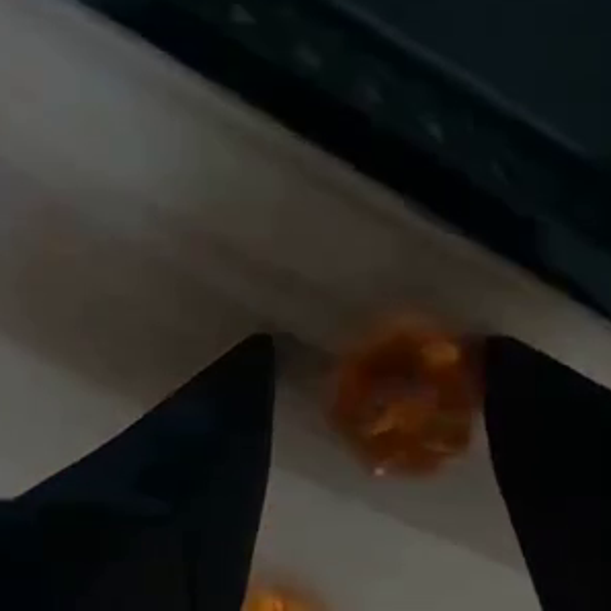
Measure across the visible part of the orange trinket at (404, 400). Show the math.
Actual size ≈ 2.5 cm
Edge pixels: (404, 318), (404, 472)
Size in pixels = 472 - 318 = 154 px
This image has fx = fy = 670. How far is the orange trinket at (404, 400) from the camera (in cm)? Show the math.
Depth = focal length · actual size / size in pixels = 670 · 2.5 / 154 = 10.9 cm
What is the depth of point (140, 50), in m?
0.104
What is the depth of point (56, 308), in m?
0.112
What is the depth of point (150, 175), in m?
0.107
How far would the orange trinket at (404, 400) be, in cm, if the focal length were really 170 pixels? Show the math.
Depth = focal length · actual size / size in pixels = 170 · 2.5 / 154 = 2.8 cm
